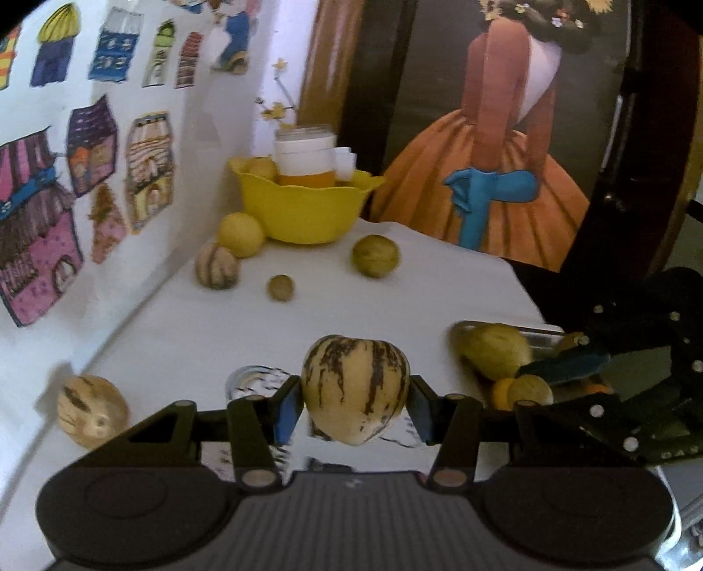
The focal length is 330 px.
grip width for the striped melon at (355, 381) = 4.6 centimeters
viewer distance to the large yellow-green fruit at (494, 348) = 26.4 centimeters
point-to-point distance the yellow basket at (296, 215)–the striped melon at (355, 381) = 30.2 centimeters
